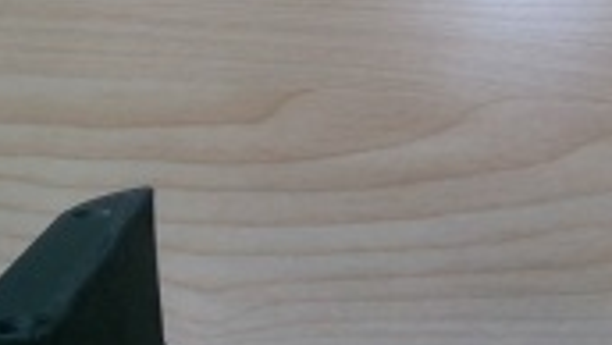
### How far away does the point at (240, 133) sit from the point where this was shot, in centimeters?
21.7

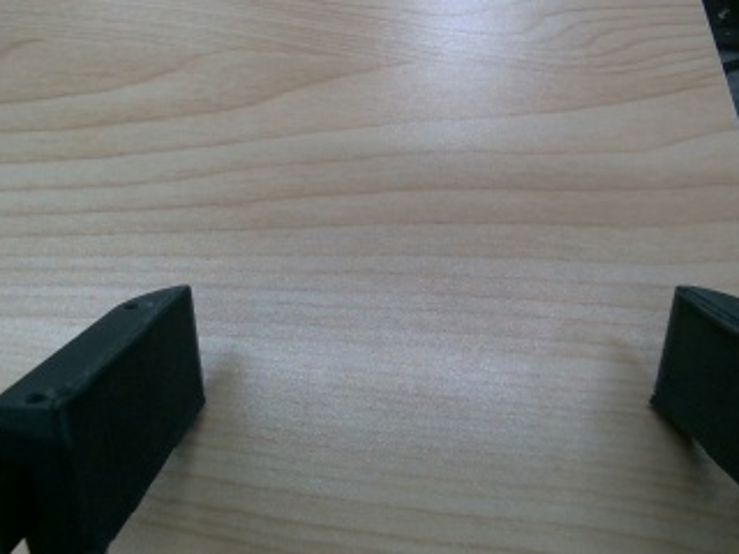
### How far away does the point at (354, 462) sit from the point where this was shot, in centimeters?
9.2

